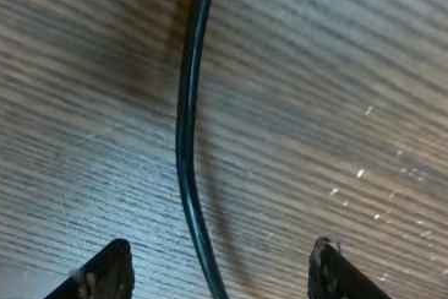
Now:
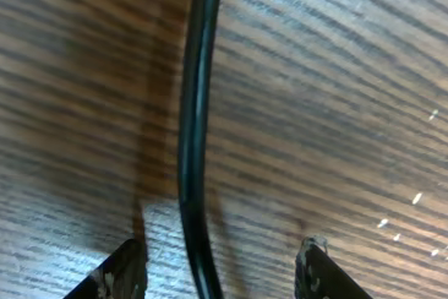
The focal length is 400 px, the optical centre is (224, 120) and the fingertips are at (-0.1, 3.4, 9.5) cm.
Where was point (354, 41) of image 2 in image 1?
[306, 55]
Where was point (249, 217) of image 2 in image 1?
[231, 182]
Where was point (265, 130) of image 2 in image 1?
[241, 118]
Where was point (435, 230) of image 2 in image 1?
[375, 199]
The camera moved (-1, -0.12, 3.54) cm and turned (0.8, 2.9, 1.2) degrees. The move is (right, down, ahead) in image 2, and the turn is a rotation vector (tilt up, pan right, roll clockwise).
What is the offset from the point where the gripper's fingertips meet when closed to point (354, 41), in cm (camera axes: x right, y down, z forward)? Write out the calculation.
Match in image 1: (306, 55)
Lens distortion: small
Corrected for the turn = (306, 55) rotated by (-0.8, -2.9, -1.2) degrees = (284, 60)
Disparity in x = 284 - 354 = -70 px
Pixels from centre = 284 - 224 = 60 px
Depth = (focal length * move right - pixels from centre * move ahead) / disparity = (400 * (-1) - 60 * 3.54) / (-70) = (-400 - 212.4) / (-70) = -612.4 / (-70) = 8.7 cm
Right of the camera = (x - centre x) * depth / focal length = (354 - 224) * 8.7 / 400 = 2.8 cm
Down from the camera = (y - centre y) * depth / focal length = (41 - 120) * 8.7 / 400 = -1.7 cm
Offset = (right, down, depth) - fingertips = (2.8, -1.7, 8.7) - (-0.1, 3.4, 9.5) = (2.9, -5.1, -0.8) cm
Between the fingers? no
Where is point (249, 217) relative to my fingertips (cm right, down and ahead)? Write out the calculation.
Match in image 1: (231, 182)
Lens distortion: small
Corrected for the turn = (231, 182) rotated by (-0.8, -2.9, -1.2) degrees = (212, 188)
Disparity in x = 212 - 249 = -37 px
Pixels from centre = 212 - 224 = -12 px
Depth = (focal length * move right - pixels from centre * move ahead) / disparity = (400 * (-1) - (-12) * 3.54) / (-37) = (-400 - (-42.48)) / (-37) = -357.52 / (-37) = 9.7 cm
Right of the camera = (x - centre x) * depth / focal length = (249 - 224) * 9.7 / 400 = 0.6 cm
Down from the camera = (y - centre y) * depth / focal length = (217 - 120) * 9.7 / 400 = 2.4 cm
Offset = (right, down, depth) - fingertips = (0.6, 2.4, 9.7) - (-0.1, 3.4, 9.5) = (0.7, -1.0, 0.2) cm
Between the fingers? maybe
